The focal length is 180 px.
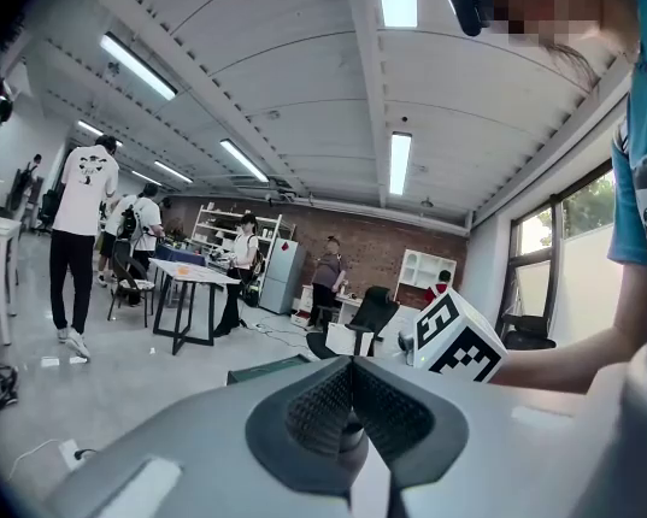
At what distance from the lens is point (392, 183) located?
7.755 ft

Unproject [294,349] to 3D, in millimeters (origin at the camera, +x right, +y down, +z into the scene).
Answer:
(-392, 1154, 2173)

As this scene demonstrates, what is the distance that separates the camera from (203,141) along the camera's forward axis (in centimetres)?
296.0

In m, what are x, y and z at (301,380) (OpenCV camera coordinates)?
(-0.012, 0.060, 0.081)

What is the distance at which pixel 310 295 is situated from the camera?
3.43 metres

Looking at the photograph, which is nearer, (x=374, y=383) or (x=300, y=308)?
(x=374, y=383)

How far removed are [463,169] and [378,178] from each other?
1256mm

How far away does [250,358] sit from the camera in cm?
172.5

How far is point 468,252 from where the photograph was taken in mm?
2979

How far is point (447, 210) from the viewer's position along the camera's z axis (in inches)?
120.94

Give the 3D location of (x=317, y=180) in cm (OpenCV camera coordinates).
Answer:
(-14.4, -158.9, 355.1)

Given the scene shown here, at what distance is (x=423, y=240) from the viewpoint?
131.75 inches

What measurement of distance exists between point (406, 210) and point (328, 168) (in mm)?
1892

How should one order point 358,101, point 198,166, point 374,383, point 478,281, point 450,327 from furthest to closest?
point 198,166
point 478,281
point 358,101
point 450,327
point 374,383

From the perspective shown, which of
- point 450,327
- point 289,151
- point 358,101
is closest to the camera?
point 450,327

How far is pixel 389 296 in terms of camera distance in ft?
5.42

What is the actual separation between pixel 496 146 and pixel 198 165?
5.84m

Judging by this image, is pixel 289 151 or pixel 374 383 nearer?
pixel 374 383

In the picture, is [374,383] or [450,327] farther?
[450,327]

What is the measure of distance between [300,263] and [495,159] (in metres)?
3.72

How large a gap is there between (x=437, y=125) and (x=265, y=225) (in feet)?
12.50

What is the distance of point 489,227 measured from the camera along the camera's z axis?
89.05 inches

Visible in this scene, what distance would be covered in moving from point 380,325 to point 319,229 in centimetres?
289.3
